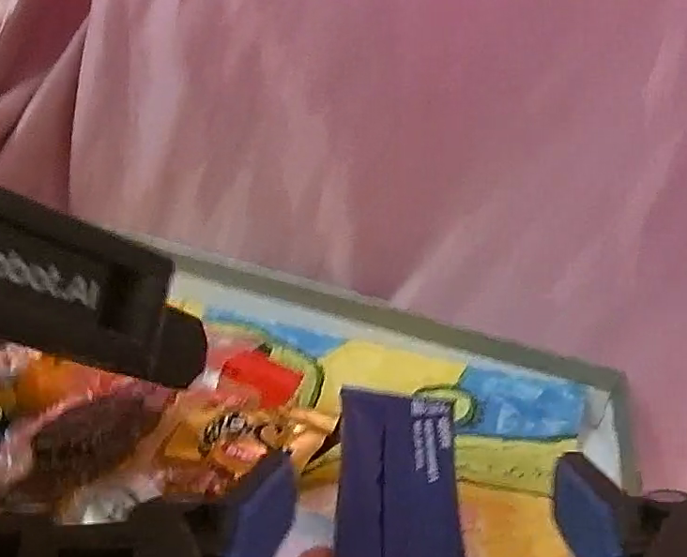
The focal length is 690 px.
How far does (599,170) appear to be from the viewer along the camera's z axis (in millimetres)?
339

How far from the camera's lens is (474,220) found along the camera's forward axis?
0.364m

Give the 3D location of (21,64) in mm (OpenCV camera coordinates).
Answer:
(-203, -133, 386)

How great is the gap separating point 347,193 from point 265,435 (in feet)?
0.561

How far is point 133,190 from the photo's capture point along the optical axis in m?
0.403

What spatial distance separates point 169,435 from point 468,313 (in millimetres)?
209

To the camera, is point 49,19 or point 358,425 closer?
point 358,425

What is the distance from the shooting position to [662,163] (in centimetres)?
33.0

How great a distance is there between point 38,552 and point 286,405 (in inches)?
7.61

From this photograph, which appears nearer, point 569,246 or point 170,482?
point 170,482

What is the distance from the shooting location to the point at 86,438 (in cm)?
18.9

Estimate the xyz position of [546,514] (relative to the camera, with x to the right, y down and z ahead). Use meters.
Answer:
(0.081, 0.095, 0.261)

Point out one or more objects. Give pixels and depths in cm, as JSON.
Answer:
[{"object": "dark blue packet", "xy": [400, 511], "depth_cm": 18.6}]

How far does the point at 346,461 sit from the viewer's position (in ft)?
0.698

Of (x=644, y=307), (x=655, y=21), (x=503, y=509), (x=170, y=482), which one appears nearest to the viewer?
(x=170, y=482)

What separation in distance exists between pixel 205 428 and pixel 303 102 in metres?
0.197

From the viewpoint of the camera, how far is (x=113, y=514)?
0.174 meters

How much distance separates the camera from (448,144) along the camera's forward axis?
35.4 cm
